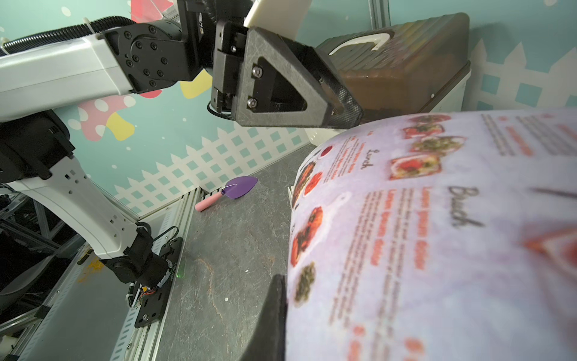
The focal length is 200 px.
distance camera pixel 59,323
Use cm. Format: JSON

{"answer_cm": 58.3}

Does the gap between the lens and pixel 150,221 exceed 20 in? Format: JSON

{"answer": true}

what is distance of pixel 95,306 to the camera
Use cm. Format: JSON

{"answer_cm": 56.5}

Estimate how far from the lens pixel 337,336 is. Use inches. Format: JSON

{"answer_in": 2.1}

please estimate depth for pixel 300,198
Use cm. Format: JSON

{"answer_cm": 10.8}

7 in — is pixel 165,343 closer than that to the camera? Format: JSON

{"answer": false}

